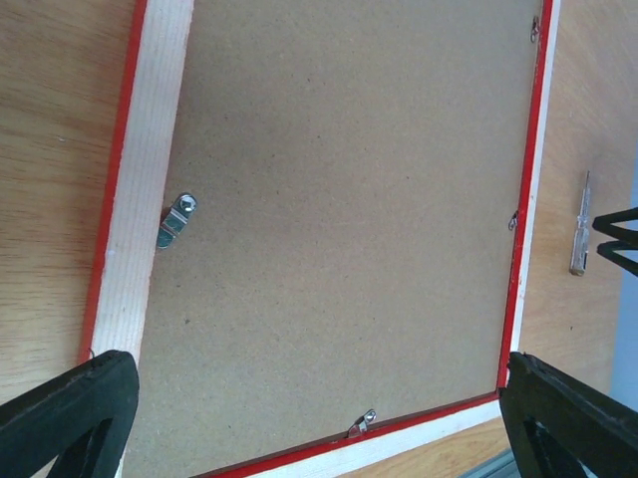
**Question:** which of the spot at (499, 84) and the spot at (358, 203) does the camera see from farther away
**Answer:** the spot at (499, 84)

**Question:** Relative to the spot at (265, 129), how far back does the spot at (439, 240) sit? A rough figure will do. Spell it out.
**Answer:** four inches

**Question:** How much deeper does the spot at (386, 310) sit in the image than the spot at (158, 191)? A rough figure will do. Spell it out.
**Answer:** four inches

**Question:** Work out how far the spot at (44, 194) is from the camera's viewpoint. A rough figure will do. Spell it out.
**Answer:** five inches

